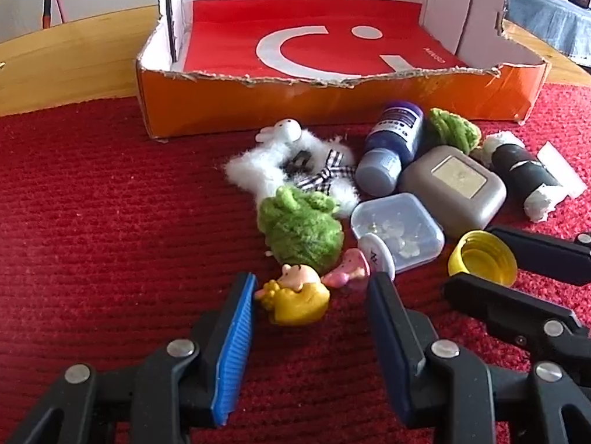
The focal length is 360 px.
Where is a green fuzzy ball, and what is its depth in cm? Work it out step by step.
Location: (303, 233)
Opposite edges: (257, 216), (343, 239)
Size in the image = √((343 - 257)² + (239 - 216)²) = 89 px
True size ≈ 3.4 cm
Depth = focal length × true size / size in the image = 360 × 3.4 / 89 = 13.8 cm
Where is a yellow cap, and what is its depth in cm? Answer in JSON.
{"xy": [481, 254], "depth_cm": 14.2}
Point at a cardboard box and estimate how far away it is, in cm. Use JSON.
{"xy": [309, 24], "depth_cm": 34.7}
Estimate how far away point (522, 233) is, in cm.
13.6
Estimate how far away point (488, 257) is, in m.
0.141
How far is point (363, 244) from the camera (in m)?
0.127
